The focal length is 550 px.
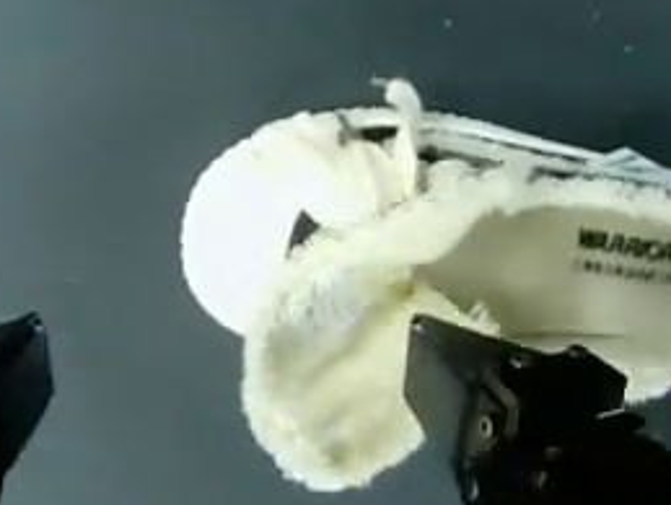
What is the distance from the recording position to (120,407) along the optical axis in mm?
256

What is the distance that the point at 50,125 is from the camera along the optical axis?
0.784ft

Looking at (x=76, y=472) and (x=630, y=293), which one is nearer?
(x=630, y=293)

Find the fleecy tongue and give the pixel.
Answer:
(327,340)

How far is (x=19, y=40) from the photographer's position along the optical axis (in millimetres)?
234

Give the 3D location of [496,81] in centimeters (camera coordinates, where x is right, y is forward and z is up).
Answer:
(7.4, 23.1, 7.2)

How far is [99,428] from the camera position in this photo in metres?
0.258

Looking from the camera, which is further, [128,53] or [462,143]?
[128,53]

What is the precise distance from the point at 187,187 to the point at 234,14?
0.083 m

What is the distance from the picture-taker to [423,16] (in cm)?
22.9

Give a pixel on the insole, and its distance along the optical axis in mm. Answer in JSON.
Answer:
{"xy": [623, 260], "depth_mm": 220}

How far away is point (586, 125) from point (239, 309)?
173mm

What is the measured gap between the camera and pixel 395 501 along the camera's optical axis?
0.841 feet

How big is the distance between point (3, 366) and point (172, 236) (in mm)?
169

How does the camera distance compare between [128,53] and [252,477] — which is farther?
[252,477]

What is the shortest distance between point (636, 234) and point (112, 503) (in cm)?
29.0

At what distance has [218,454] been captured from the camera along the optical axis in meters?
0.256

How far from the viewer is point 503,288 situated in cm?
22.3

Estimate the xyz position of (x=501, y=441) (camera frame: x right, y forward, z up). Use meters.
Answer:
(0.027, 0.081, -0.030)
